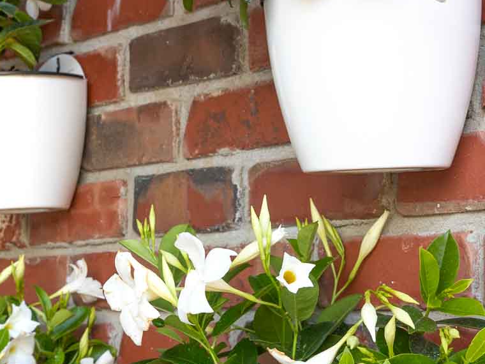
estimated depth of the red brick located at (x=318, y=189)	1.60 m
measured depth of the spot at (x=116, y=197)	1.82 m
the spot at (x=361, y=142) z-depth	1.44 m
range to the spot at (x=297, y=46)	1.46 m
